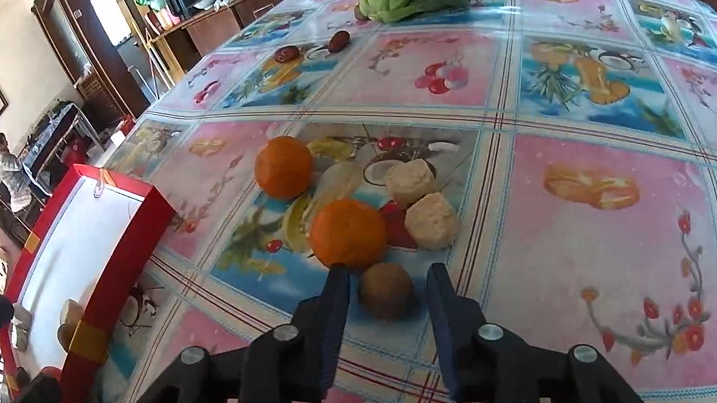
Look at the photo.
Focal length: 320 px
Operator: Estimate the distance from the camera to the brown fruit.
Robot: About 11.5 cm.
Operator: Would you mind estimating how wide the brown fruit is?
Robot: Around 2.2 cm, I'd say.
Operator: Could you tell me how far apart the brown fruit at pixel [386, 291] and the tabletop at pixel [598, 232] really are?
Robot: I get 9.9 cm.
